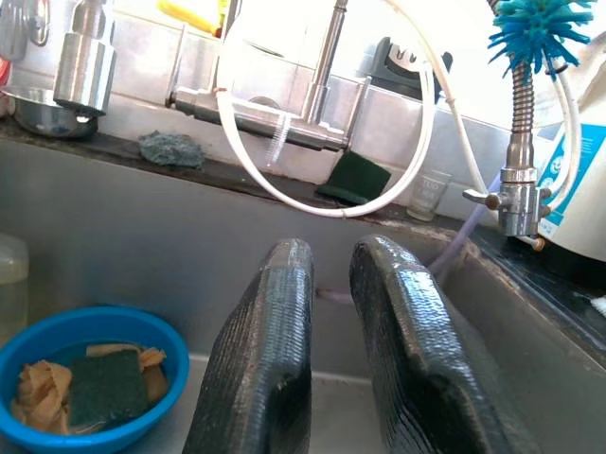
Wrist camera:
Operator: Which is closest to the camera between pixel (352, 184) and pixel (204, 190)? Reply in plain English.
Robot: The closer one is pixel (204, 190).
Operator: Who is nearer to the camera, pixel (51, 108) or pixel (356, 286)? Reply in plain English.
Robot: Pretty sure it's pixel (356, 286).
Operator: How much distance lies between pixel (352, 184) and pixel (240, 188), point to point (m)? Reply in plain English.
Robot: About 0.137 metres.
Operator: Work out how far pixel (240, 188) is from the camera's viewpoint. Measure in m. Reply in plain English.
Robot: 0.391 metres, roughly.
Operator: Give the depth of pixel (123, 419) relative to the camera. Measure in m. Reply in plain English.
Robot: Roughly 0.341 metres.
Operator: depth from camera for pixel (503, 308)
Measure in m. Reply in plain English.
Robot: It's roughly 0.348 metres from the lens.
